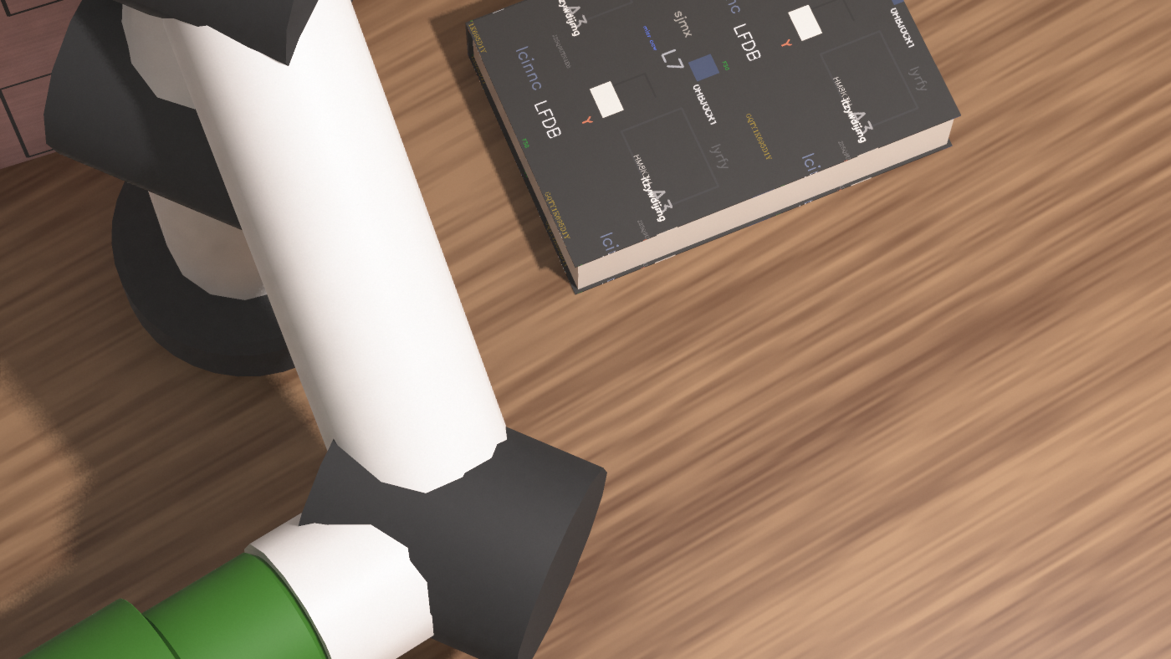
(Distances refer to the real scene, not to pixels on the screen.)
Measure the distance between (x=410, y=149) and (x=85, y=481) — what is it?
200mm

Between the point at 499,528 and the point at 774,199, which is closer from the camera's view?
the point at 499,528

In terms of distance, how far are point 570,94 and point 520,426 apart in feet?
0.466

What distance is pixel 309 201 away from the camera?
43.31 inches

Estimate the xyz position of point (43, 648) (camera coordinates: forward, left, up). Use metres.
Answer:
(1.114, 0.193, -0.113)

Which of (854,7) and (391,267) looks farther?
(854,7)

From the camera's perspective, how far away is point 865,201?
1.345m

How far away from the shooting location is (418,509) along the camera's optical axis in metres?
1.133

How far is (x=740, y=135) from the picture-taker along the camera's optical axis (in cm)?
131.8

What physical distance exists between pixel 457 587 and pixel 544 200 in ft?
0.802

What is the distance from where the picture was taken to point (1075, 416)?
51.68 inches

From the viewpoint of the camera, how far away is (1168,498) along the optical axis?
4.268ft

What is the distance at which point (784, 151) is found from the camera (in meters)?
1.315

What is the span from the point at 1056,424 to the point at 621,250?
197 mm

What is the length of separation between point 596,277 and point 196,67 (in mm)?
279

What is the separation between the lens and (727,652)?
1.279m

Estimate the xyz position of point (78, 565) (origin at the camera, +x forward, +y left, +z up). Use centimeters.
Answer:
(129.0, 20.9, -9.7)

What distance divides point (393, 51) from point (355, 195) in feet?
0.902

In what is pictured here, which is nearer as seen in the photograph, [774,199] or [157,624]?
[157,624]

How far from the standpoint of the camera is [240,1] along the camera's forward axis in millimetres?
1065

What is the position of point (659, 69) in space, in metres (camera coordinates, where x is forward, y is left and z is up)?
(1.328, -0.031, 0.110)
